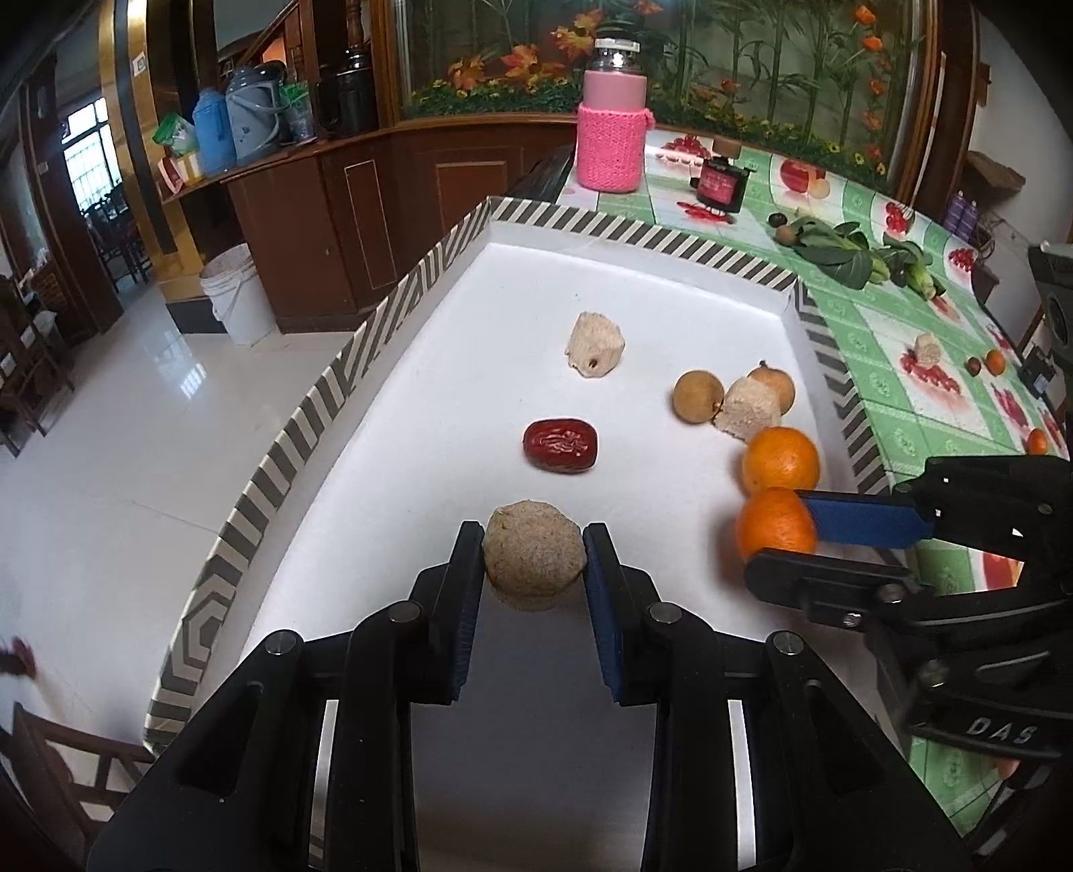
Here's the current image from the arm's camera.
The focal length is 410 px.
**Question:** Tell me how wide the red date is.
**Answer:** 28 millimeters

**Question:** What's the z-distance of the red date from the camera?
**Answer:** 149 millimeters

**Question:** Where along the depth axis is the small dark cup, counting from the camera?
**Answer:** 372 millimeters

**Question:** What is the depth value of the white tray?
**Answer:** 192 millimeters

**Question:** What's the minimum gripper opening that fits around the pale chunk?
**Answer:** 26 millimeters

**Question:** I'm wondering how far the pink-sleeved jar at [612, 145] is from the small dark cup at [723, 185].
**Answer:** 137 millimeters

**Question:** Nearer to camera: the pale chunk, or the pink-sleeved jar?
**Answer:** the pale chunk

